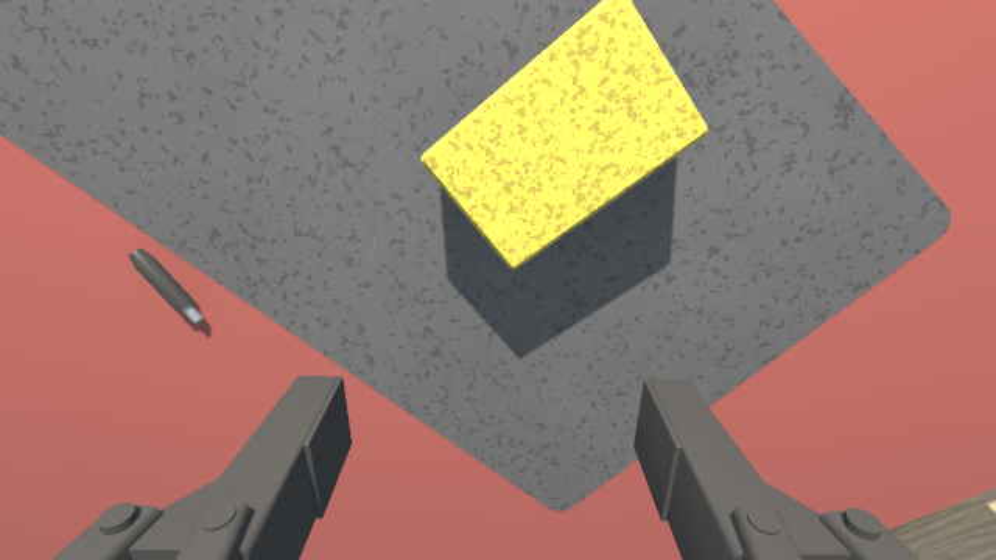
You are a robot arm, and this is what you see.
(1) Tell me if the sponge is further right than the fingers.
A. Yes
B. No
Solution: A
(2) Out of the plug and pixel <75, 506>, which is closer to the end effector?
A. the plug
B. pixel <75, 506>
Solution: A
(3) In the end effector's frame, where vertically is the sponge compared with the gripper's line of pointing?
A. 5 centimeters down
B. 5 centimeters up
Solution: B
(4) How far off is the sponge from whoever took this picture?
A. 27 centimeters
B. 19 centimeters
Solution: B
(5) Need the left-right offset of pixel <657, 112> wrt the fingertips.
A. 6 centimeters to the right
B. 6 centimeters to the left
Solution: A
